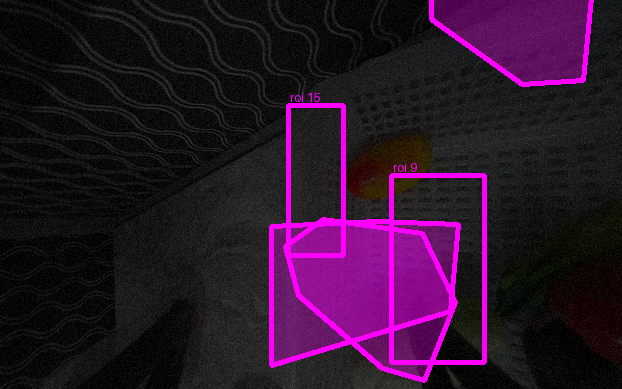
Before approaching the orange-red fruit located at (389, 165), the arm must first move 3.3 inches to the right and 0.7 inches up.
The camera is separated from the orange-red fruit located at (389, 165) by 7.7 inches.
